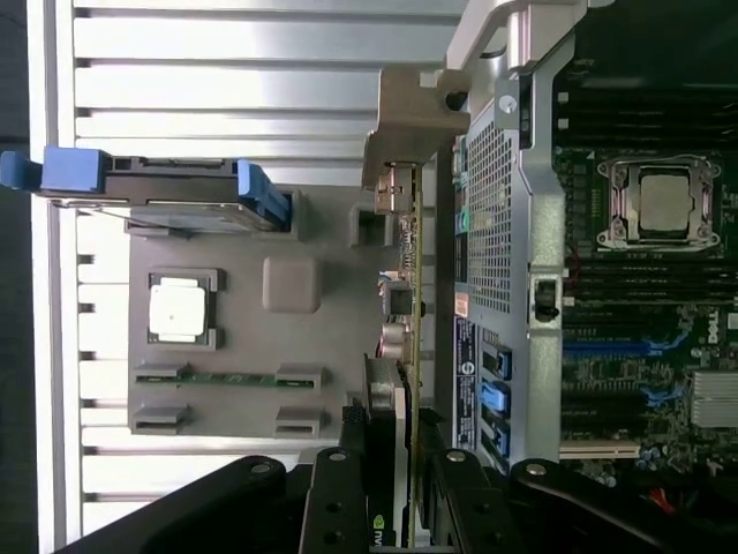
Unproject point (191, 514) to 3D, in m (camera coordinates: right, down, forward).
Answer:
(-0.032, 0.042, 0.082)

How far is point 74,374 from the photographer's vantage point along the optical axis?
14.74 inches

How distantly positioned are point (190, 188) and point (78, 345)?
9.54 inches

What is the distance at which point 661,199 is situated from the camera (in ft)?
1.164

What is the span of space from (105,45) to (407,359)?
386mm

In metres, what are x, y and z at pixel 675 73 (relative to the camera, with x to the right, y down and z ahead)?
(0.229, -0.156, 0.335)

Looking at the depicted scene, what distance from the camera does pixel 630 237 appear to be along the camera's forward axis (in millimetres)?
357

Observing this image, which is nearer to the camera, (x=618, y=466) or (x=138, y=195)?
(x=138, y=195)

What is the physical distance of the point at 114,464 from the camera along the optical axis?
0.378 m

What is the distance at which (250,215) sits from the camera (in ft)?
0.821

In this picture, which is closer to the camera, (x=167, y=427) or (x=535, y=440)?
(x=535, y=440)

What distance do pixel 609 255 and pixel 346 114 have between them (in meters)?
0.241

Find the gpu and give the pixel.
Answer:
[411,287]

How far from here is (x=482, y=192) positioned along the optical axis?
290mm

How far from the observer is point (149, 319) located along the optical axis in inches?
13.89

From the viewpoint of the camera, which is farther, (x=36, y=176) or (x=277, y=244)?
(x=277, y=244)

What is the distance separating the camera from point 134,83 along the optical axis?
0.371m

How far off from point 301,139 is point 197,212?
0.158 metres
